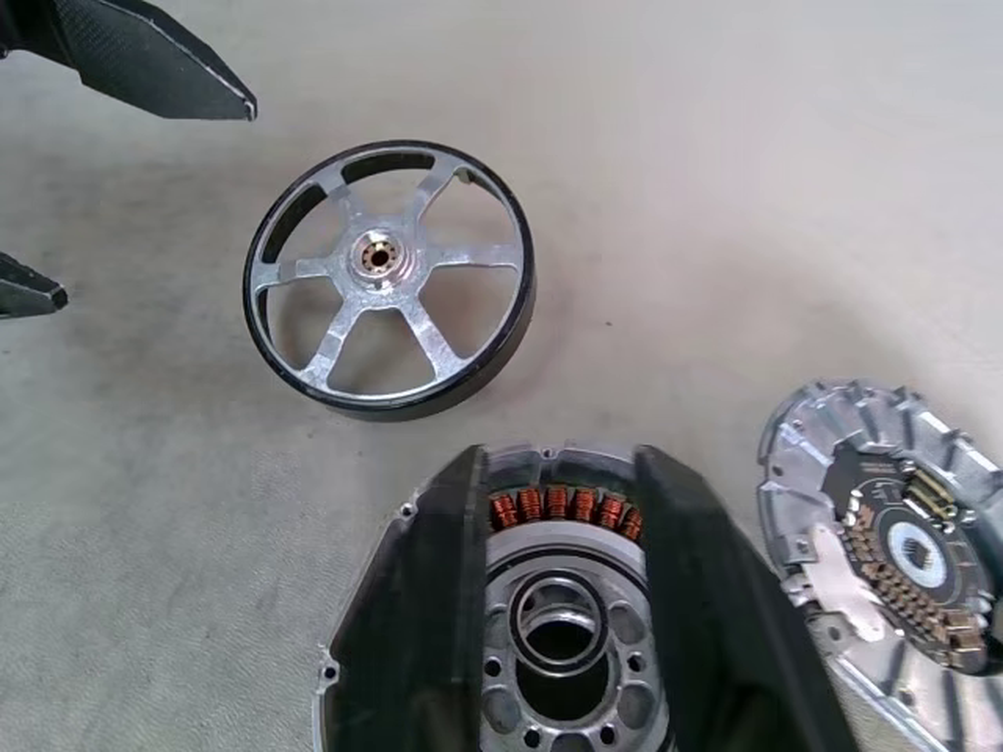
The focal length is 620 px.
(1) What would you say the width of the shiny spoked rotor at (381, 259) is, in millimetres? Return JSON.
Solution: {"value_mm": 80}
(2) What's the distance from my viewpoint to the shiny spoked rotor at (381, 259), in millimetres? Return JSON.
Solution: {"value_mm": 170}
